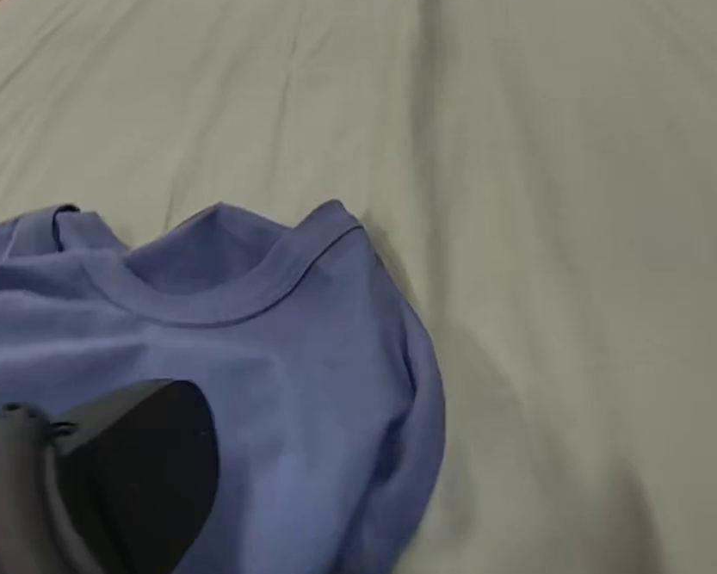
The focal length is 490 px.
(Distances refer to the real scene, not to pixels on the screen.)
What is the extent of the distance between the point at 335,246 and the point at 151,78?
24.1 centimetres

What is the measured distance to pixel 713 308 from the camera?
149 mm

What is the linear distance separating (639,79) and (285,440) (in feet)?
0.78

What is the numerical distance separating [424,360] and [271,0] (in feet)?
1.07

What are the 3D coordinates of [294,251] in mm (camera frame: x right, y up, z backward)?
(-26, 13, -198)

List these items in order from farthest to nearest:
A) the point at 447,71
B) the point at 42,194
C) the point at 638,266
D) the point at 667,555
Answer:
the point at 42,194
the point at 447,71
the point at 638,266
the point at 667,555

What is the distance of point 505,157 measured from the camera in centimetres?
20.9

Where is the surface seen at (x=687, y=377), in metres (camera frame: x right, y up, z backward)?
(0.109, -0.038, -0.143)

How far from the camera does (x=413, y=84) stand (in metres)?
0.25

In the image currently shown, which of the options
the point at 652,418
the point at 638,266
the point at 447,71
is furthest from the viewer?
the point at 447,71

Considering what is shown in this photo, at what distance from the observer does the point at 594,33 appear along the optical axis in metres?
0.24

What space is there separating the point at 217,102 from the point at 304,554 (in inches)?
9.92

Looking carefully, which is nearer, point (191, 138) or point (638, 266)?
point (638, 266)

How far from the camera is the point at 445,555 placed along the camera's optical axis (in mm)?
143

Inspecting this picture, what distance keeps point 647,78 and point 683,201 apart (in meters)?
0.09

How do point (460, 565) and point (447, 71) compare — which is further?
point (447, 71)

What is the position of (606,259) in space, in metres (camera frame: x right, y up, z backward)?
(0.094, 0.007, -0.173)

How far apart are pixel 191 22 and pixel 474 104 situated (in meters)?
0.28

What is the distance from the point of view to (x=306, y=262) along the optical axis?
0.19 meters

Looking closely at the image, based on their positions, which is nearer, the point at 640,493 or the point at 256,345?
the point at 640,493

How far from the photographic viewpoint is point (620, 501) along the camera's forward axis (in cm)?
13.4

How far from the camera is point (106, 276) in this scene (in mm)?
215

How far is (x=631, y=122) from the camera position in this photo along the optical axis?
0.20 metres
